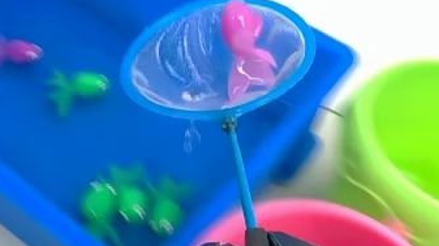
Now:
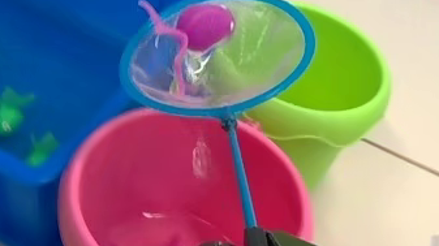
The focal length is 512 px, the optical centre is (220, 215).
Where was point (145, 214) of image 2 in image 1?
out of view
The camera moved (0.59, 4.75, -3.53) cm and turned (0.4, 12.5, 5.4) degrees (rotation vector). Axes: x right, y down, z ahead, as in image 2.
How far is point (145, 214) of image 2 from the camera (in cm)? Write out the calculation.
Match in image 1: out of view, so can't triangulate
Estimated depth ≈ 28.2 cm
